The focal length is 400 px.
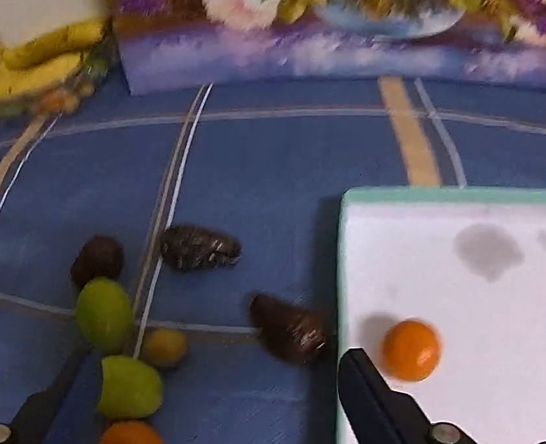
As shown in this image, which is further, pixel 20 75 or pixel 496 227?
pixel 20 75

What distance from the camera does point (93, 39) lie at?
1.320 feet

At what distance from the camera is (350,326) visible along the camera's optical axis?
236 millimetres

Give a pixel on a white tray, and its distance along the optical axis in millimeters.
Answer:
[479,200], 266 millimeters

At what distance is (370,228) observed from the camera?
28.0 cm

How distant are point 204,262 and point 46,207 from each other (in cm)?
18.5

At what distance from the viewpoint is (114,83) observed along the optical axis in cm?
47.5

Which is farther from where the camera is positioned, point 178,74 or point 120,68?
point 120,68

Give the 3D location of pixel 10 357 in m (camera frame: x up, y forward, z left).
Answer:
(-0.099, 0.236, 0.190)

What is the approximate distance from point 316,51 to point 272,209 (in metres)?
0.207

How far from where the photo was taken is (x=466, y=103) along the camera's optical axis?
37.3cm

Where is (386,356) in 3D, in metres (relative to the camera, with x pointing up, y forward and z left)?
(-0.071, 0.203, -0.063)

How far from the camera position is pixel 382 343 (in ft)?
0.746

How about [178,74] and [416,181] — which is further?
[178,74]

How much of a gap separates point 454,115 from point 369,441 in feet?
1.168

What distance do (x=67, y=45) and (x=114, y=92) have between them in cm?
8.8

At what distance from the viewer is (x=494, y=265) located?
0.252m

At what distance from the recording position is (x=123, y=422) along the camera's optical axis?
7.36 inches
